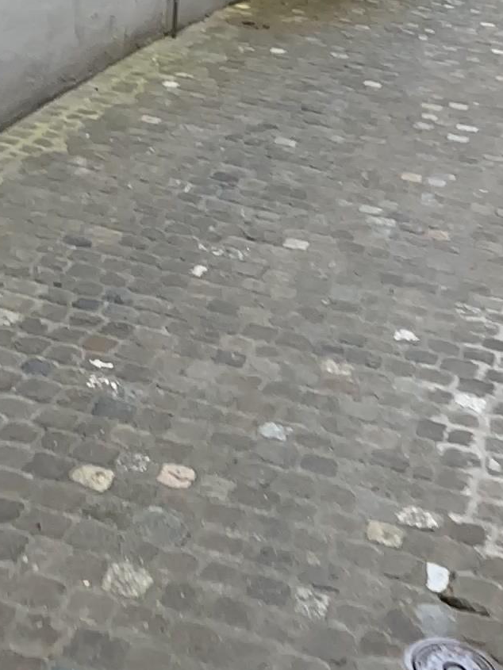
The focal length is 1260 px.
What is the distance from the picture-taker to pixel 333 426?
311 cm

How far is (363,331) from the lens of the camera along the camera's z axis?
3.61 meters

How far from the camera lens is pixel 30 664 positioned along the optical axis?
219 cm

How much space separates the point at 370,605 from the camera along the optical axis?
2488mm

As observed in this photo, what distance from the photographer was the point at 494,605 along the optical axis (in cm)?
254

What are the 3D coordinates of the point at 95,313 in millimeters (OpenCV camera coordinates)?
(-428, -59, 3477)

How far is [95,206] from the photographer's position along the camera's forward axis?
13.8 feet

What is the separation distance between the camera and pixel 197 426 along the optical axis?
3.02 metres

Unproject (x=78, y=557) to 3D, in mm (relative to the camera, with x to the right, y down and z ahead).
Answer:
(-340, 435, 2487)

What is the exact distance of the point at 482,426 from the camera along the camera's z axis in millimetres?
3195

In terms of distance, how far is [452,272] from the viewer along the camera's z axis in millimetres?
4109
